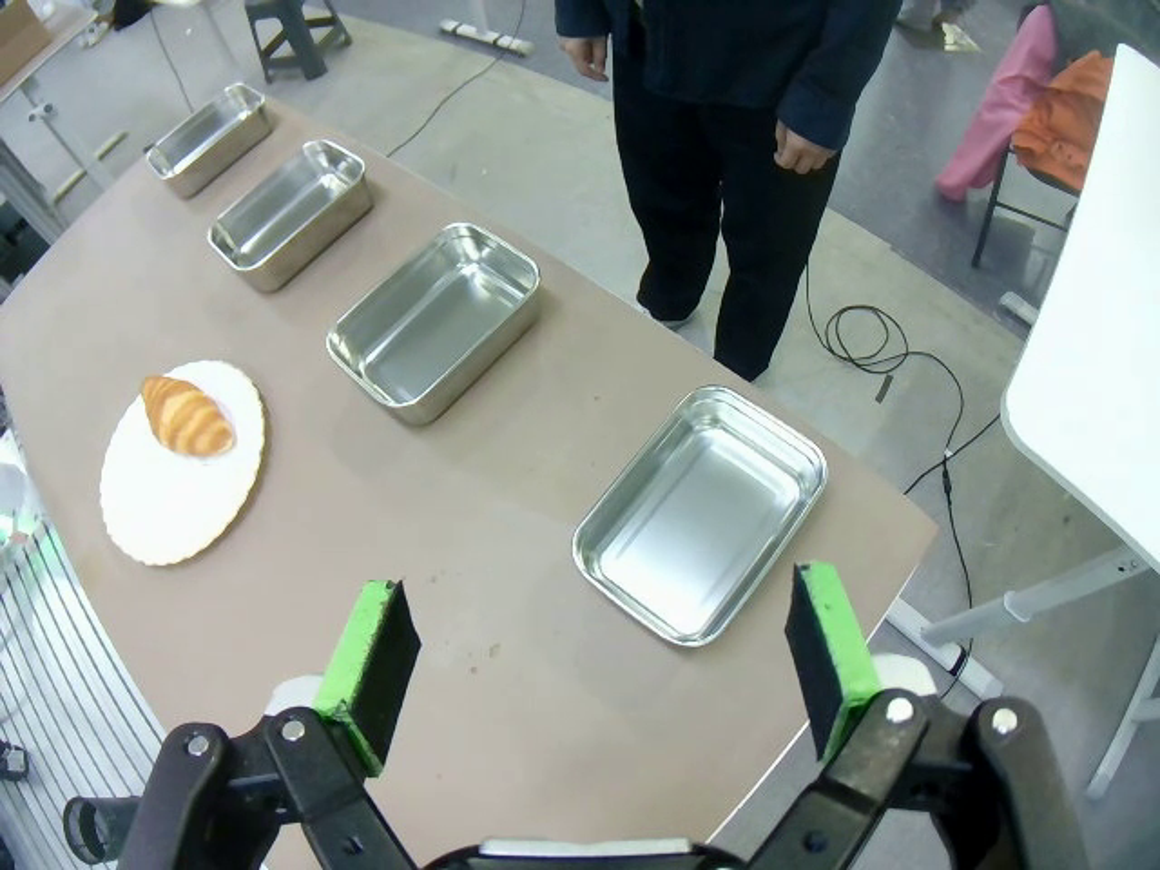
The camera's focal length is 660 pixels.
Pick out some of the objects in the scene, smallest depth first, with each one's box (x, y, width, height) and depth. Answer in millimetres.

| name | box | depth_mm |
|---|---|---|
| rectangular metal tray | [573, 386, 253, 261] | 521 |
| white table | [919, 45, 241, 753] | 528 |
| white plate | [100, 361, 165, 205] | 569 |
| croissant | [140, 375, 94, 82] | 569 |
| rectangular metal tray | [326, 223, 214, 201] | 619 |
| rectangular metal tray | [208, 140, 164, 152] | 701 |
| rectangular metal tray | [147, 83, 125, 115] | 815 |
| orange cloth | [1011, 51, 102, 139] | 1234 |
| pink cloth | [935, 5, 122, 196] | 1234 |
| white table | [440, 0, 95, 56] | 2188 |

